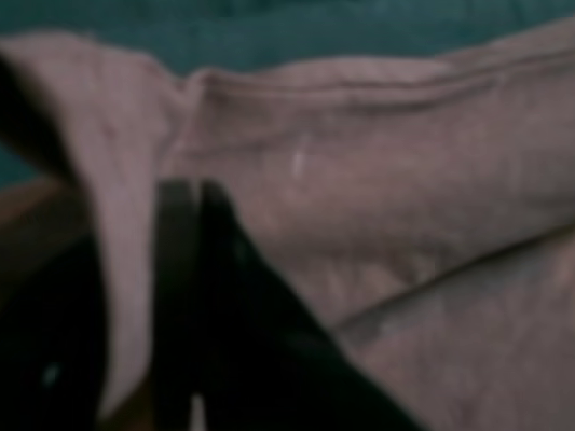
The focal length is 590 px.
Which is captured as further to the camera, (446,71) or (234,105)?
(446,71)

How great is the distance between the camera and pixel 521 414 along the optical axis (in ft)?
0.737

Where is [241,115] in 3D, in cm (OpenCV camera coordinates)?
(-1.3, -2.6, 15.7)

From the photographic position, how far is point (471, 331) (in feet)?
0.698

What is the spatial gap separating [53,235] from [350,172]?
0.272 feet

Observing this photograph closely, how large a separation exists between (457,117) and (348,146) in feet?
0.127

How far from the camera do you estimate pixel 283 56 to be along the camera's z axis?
0.176m

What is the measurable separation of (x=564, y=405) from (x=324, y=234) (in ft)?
0.431

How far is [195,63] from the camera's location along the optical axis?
16.4 centimetres

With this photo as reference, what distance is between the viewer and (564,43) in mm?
219

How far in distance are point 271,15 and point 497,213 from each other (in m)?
0.092

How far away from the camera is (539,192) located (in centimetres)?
20.5

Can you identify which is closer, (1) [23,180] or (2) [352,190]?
(1) [23,180]

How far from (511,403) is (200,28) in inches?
6.58

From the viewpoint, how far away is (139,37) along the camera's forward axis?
156mm

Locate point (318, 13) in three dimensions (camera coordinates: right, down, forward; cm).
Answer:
(0.7, -5.8, 18.2)

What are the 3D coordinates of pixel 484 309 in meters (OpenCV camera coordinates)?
(0.065, 0.033, 0.215)

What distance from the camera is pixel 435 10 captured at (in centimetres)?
20.2

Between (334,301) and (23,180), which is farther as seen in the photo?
(334,301)

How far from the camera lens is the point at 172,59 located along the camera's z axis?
161 mm

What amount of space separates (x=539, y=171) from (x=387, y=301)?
63 mm
